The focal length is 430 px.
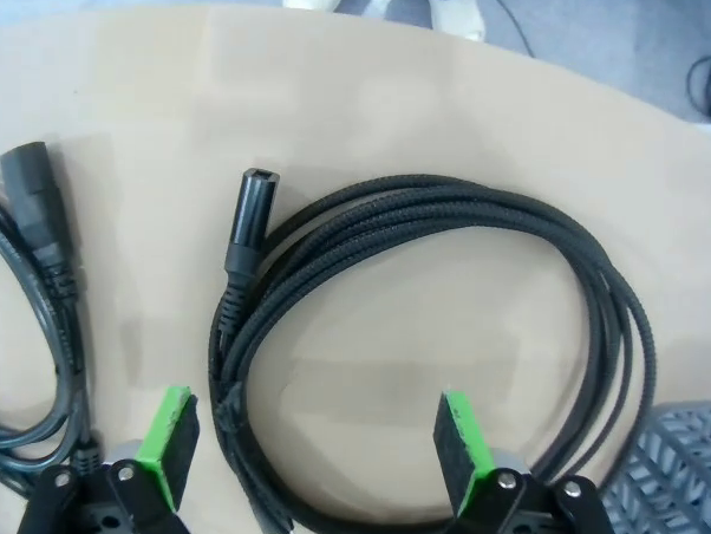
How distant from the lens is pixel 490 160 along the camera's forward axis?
13.6 centimetres

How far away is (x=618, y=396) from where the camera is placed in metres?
0.165

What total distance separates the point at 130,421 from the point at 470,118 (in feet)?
0.585

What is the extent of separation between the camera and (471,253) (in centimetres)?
14.5

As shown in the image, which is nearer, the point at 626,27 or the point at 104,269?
the point at 104,269

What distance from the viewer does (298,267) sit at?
0.447 feet

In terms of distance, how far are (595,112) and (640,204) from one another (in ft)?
0.136

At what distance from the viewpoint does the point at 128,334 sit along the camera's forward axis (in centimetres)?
14.8

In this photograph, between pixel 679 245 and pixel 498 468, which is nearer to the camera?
pixel 498 468

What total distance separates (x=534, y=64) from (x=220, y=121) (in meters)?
0.108

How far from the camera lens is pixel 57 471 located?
7.7 cm

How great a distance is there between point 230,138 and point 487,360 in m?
0.122

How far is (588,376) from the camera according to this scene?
0.159 m

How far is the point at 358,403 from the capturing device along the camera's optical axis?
15.9 cm

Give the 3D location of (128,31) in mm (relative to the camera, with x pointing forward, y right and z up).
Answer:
(120, -79, 83)

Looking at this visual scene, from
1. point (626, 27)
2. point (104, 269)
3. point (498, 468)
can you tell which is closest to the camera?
point (498, 468)

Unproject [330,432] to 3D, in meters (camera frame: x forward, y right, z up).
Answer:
(0.162, -0.010, -0.066)
